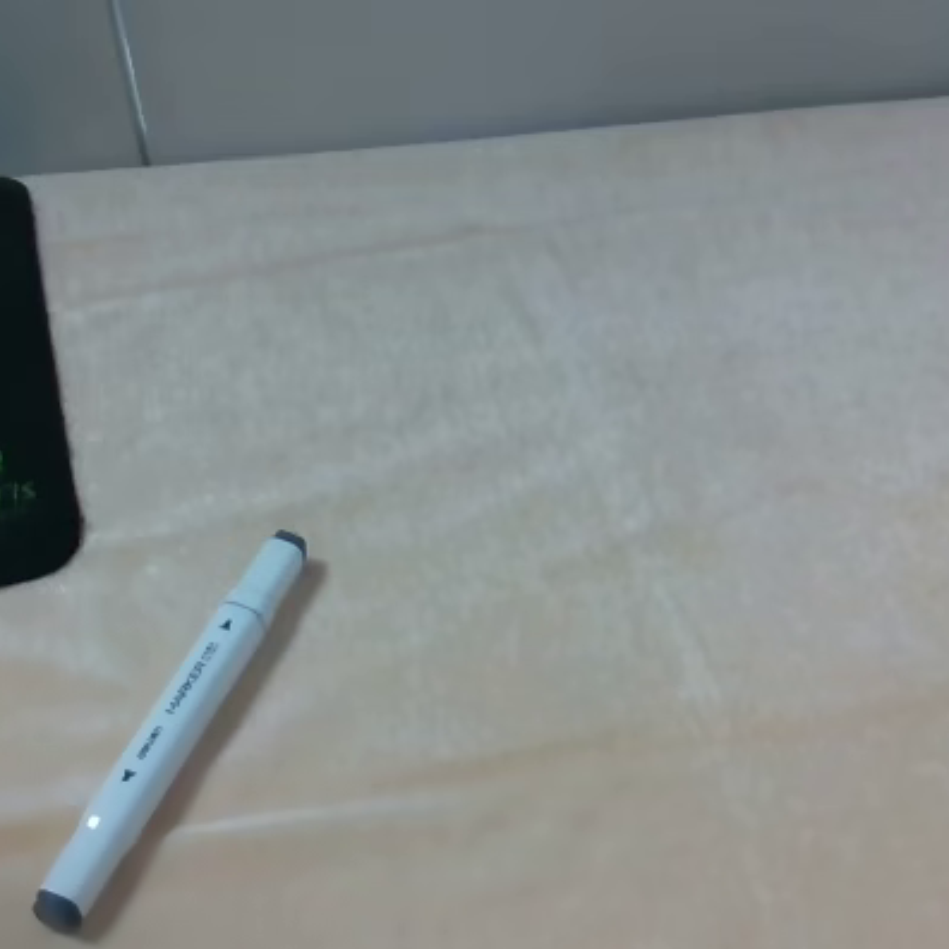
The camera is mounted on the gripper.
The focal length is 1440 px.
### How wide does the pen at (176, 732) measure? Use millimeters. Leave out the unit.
17

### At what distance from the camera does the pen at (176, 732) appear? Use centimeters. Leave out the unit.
42.5

